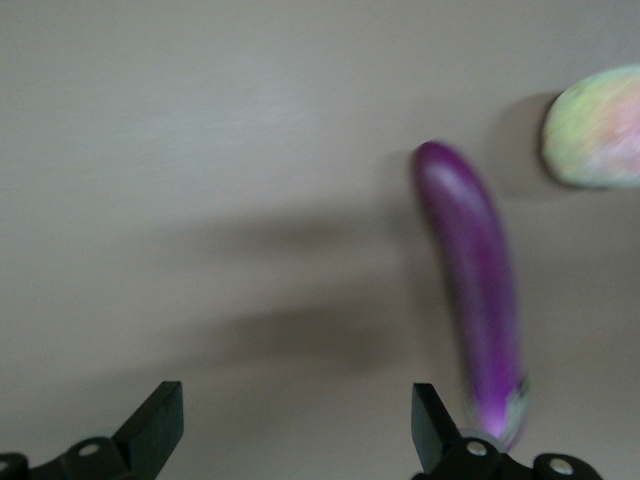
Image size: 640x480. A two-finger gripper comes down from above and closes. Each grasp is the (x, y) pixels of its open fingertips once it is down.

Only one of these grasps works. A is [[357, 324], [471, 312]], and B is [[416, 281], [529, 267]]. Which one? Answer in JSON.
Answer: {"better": "B", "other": "finger_hits_object"}

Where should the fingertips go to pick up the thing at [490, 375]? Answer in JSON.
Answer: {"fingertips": [[419, 286], [529, 287]]}

